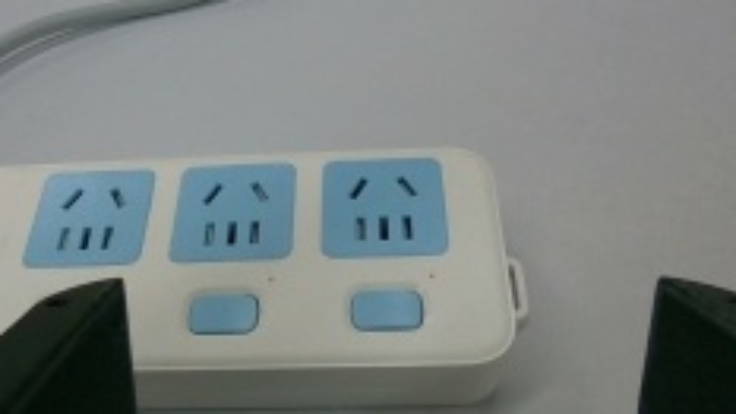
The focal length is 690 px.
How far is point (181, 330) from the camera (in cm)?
17.6
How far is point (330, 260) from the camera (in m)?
0.183
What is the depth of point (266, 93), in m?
0.264
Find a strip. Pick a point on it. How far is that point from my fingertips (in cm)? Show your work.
Where the fingertips would meet: pixel (397, 308), depth ≈ 11.2 cm
Strip: pixel (203, 276), depth ≈ 18.3 cm
Ahead = object depth - fingertip depth = 18.3 - 11.2 = 7.1 cm
Right of the fingertips ≈ -4.5 cm
Down from the fingertips ≈ -0.4 cm
Distance = √(ahead² + right² + down²) = √(7.1² + (-4.5)² + (-0.4)²) = 8.4 cm
